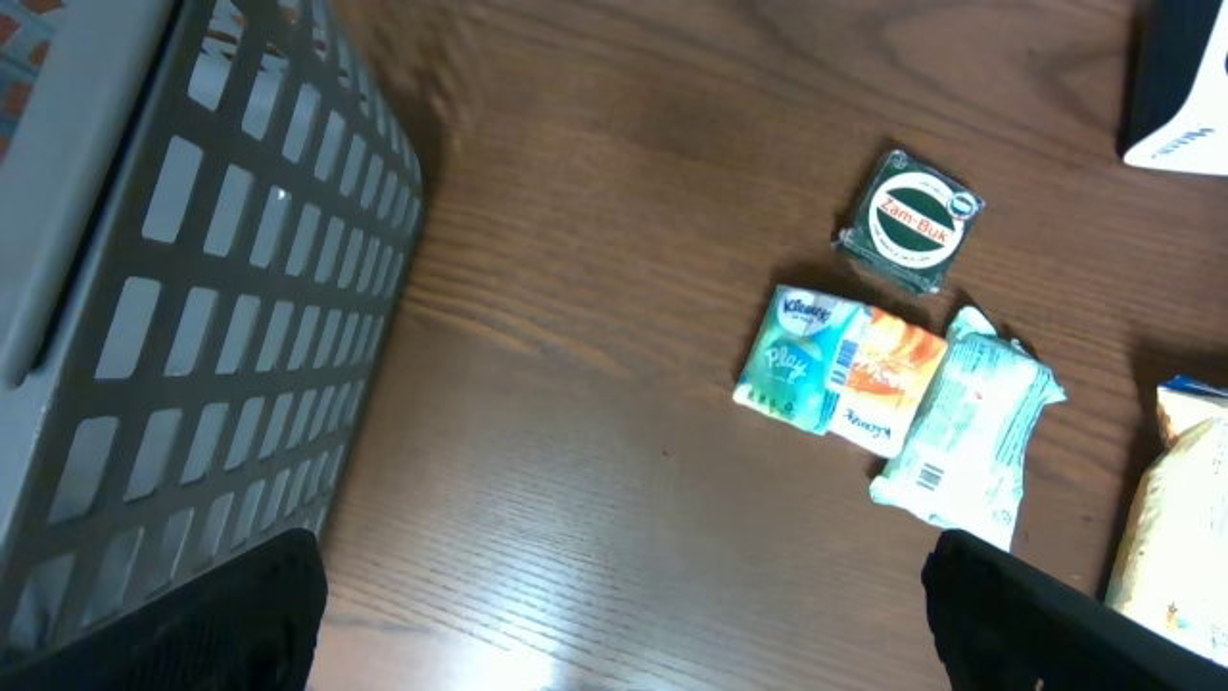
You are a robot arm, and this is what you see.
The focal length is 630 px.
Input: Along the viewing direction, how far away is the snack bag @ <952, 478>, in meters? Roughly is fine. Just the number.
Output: 0.35
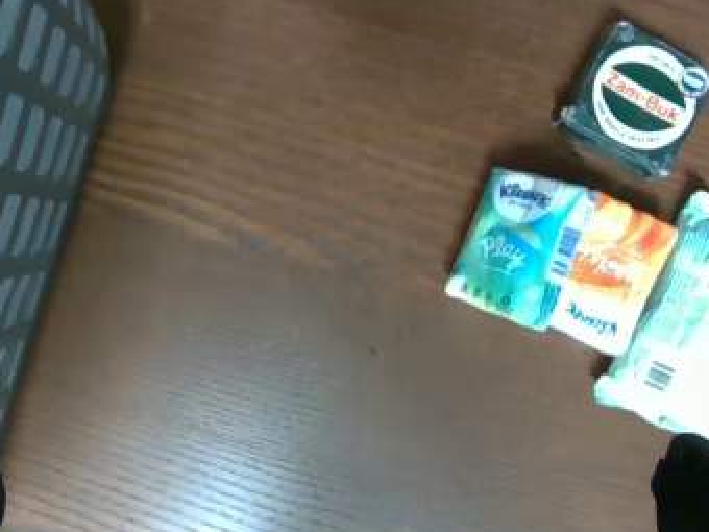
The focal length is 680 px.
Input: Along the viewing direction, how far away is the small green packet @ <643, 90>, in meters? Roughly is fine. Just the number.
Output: 0.36
